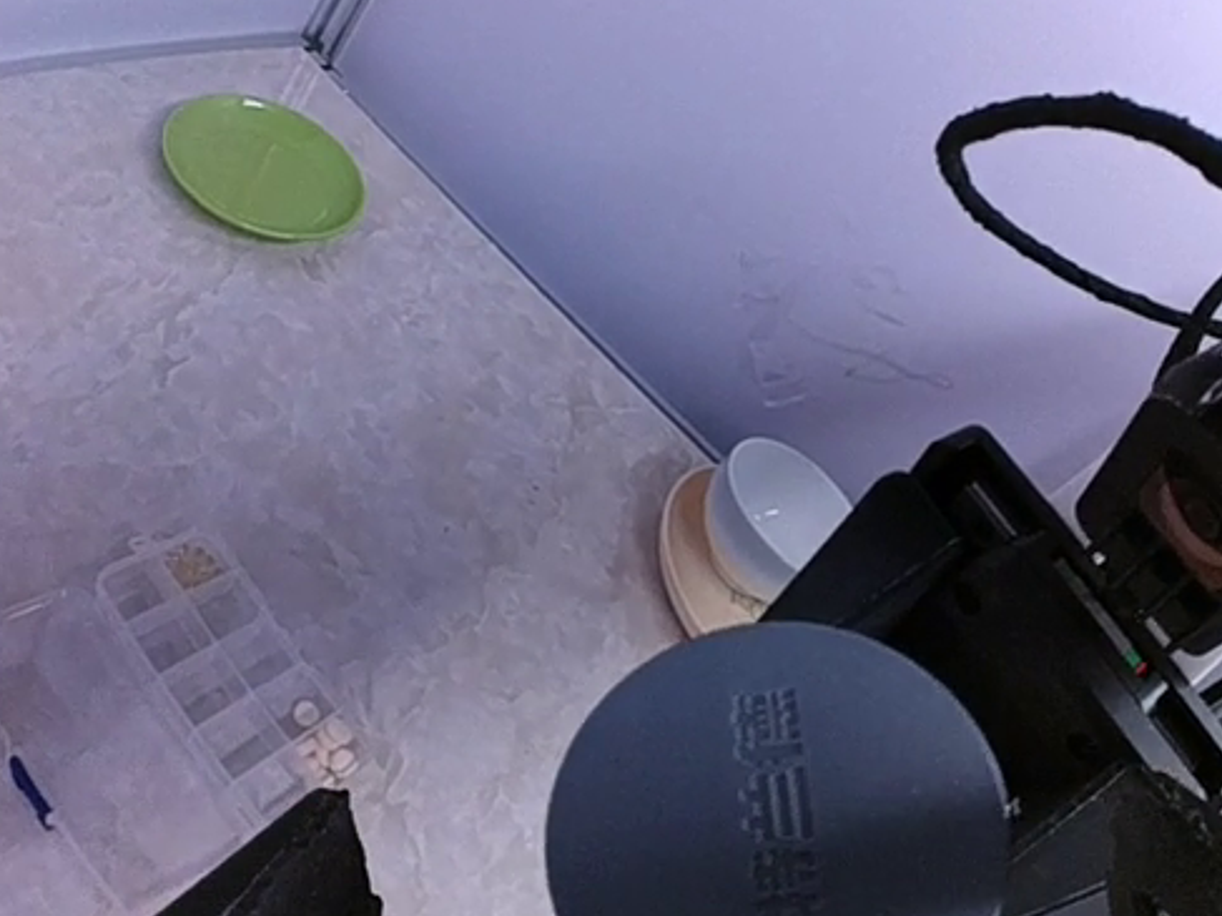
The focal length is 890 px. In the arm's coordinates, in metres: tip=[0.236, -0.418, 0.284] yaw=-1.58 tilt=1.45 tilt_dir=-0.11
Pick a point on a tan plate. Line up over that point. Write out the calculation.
Tan plate: at (706, 603)
Where the gripper would land: (738, 842)
Error right in the picture ≈ 0.181 m (measured in the arm's xy plane; from this camera angle, the point appears left of the landing spot)
Error up in the picture ≈ 0.315 m
Picture right, in the arm's axes = (cos(yaw), sin(yaw)) = (cos(-1.58), sin(-1.58)) = (-0.009, -1.000)
Picture up, in the arm's axes = (-sin(yaw), cos(yaw)) = (1.000, -0.009)
Move = error right × picture right + error up × picture up = 0.181 × (-0.009, -1.000) + 0.315 × (1.000, -0.009) = (0.313, -0.184) m
New position = tip + move = (0.236, -0.418) + (0.313, -0.184) = (0.549, -0.602) m
Length of the move = √(0.313² + (-0.184)²) = 0.363 m
Lined up before moving (within 0.02 m)? 0.363 ≥ 0.02, so no
